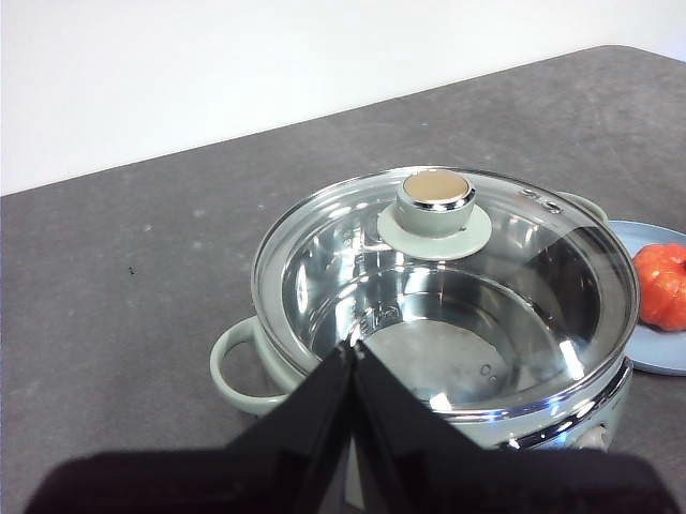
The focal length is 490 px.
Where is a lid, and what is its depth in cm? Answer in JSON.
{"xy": [506, 321], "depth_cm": 36.5}
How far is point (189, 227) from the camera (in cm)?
60.7
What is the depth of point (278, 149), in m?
0.757
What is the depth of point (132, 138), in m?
0.729
